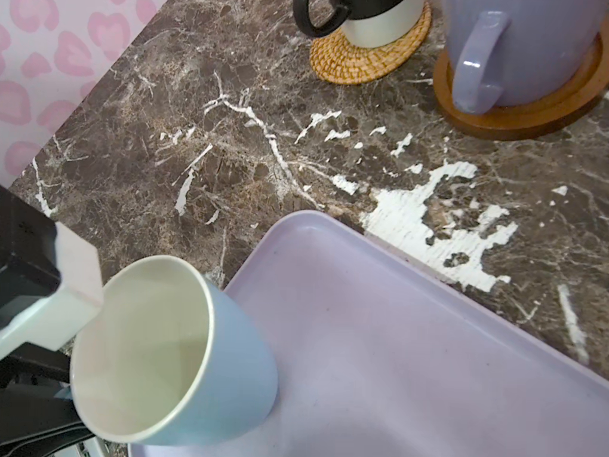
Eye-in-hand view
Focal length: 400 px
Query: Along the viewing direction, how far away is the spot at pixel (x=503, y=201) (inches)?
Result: 10.9
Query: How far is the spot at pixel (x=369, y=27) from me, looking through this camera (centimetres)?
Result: 35.1
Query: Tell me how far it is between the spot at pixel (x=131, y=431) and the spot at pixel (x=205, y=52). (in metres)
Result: 0.417
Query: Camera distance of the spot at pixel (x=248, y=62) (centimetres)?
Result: 43.9
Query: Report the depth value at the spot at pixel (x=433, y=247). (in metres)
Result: 0.278
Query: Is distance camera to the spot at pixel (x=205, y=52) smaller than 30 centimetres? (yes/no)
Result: no
